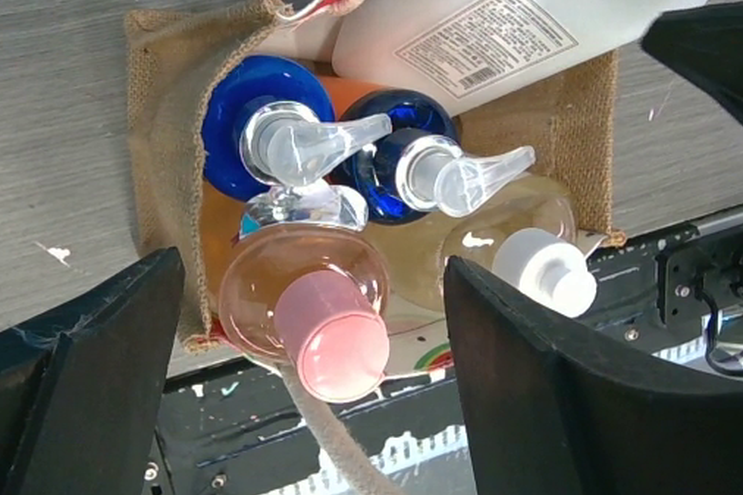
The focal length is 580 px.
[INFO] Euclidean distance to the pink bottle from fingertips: 0.031 m
